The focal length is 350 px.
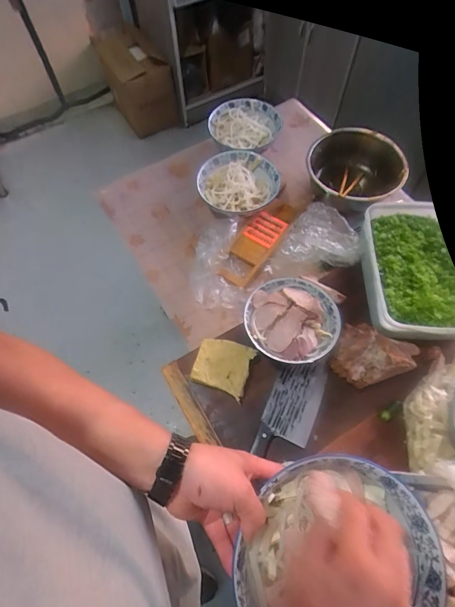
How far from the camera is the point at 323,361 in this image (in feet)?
2.318

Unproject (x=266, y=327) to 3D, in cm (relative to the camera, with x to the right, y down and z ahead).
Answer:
(7.8, 4.8, 68.6)

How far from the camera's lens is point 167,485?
1.065 feet

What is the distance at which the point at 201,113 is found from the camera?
2.421 metres

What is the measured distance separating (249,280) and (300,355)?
257mm

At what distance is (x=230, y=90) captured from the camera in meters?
2.072

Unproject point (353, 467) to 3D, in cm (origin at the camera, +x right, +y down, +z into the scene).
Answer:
(13.6, 17.6, 37.3)

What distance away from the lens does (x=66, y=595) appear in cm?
22.5

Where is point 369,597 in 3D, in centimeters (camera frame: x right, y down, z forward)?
(10.1, 20.8, 24.5)

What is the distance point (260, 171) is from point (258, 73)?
184.6 cm

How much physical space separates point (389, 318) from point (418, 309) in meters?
0.072

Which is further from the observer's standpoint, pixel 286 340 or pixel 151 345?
pixel 151 345

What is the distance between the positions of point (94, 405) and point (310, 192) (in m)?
0.826

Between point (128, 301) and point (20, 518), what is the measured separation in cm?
153.4

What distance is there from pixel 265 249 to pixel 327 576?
2.332ft

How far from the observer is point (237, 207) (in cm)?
92.1

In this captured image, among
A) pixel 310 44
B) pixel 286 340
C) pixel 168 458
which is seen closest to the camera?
pixel 168 458

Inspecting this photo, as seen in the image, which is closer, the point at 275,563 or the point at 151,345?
the point at 275,563

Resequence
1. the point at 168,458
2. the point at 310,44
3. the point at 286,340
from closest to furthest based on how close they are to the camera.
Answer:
the point at 168,458
the point at 286,340
the point at 310,44

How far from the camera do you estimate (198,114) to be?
8.184ft

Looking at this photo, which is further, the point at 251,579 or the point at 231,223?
the point at 231,223

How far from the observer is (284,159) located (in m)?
1.087

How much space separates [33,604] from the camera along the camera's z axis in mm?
205
